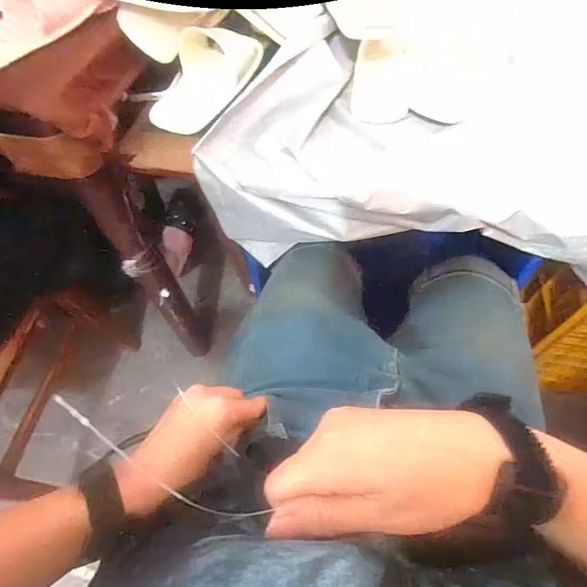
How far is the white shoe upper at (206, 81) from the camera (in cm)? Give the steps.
Edge pixels: (229, 29), (185, 134)
Physical size ≈ 16.7 cm
Apparent size = √((229 − 185)² + (134 − 29)²) = 114 px
Focal length ≈ 390 px
Distance = focal length × physical size ÷ apparent size = 390 × 16.7 ÷ 114 = 57.1 cm
